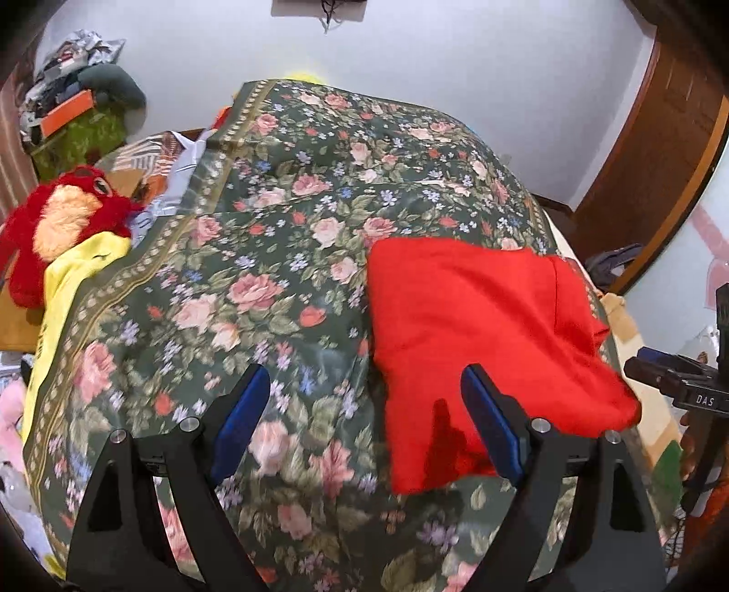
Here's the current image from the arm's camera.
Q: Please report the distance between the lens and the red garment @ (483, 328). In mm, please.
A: around 186 mm
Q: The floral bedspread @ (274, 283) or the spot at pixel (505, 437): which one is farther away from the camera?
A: the floral bedspread @ (274, 283)
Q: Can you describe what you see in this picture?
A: My gripper is over a bed with a dark green floral cover and a bright red cloth item lying on it, with a red plush toy and assorted belongings to the left, a brown door to the right, and part of another gripper at the right edge.
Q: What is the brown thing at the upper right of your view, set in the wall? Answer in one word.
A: Door
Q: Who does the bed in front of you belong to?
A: I can't tell from the image who owns the bed.
